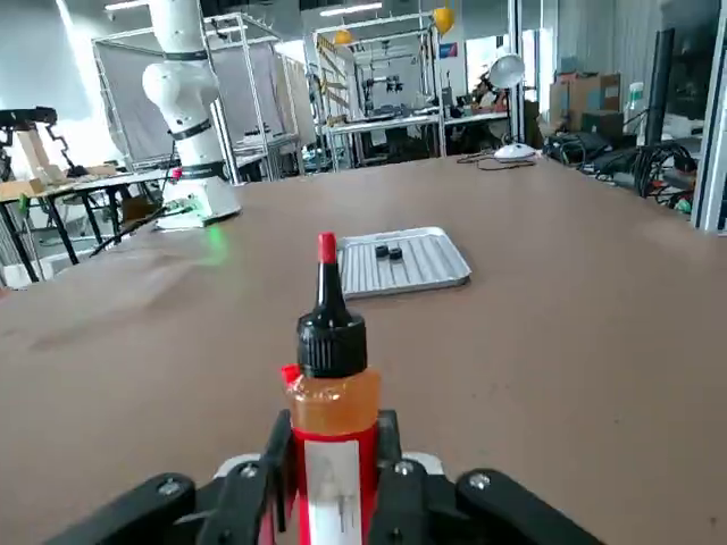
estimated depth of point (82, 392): 457 mm.
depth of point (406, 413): 362 mm.
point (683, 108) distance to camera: 1229 mm.
